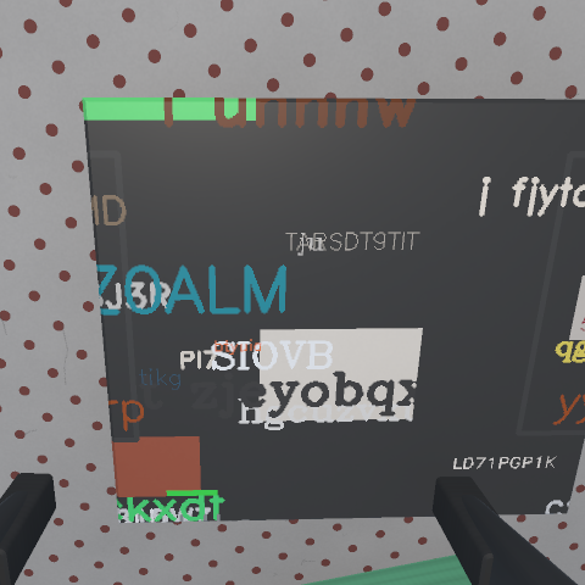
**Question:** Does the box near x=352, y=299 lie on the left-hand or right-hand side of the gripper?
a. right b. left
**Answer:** a.

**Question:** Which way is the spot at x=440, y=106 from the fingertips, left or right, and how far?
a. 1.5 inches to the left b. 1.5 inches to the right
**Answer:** b.

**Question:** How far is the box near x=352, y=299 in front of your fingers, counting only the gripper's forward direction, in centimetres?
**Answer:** 0.7 centimetres

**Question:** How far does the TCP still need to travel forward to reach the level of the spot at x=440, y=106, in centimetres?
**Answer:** 0.6 centimetres

